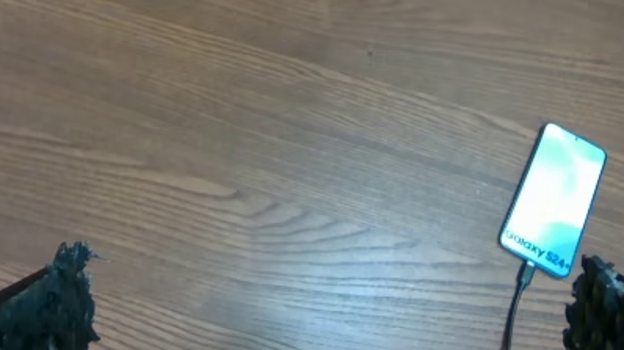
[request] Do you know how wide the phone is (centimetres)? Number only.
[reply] 7.6
